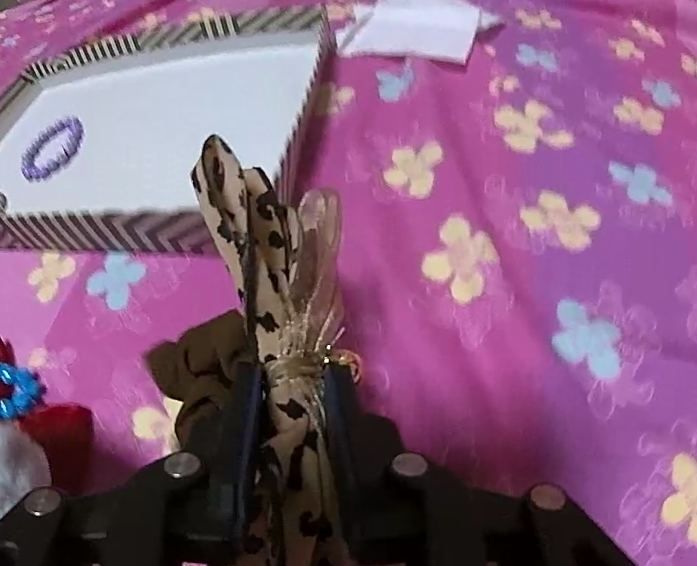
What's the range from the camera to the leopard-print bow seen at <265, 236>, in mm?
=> approximately 124 millimetres
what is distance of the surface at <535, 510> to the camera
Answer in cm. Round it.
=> approximately 7 centimetres
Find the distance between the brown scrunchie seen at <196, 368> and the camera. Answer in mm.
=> approximately 141 millimetres
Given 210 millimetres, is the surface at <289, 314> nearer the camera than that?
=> yes
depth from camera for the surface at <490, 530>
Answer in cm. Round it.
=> approximately 7 centimetres
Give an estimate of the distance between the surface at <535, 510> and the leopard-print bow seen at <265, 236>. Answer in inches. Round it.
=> approximately 4 inches
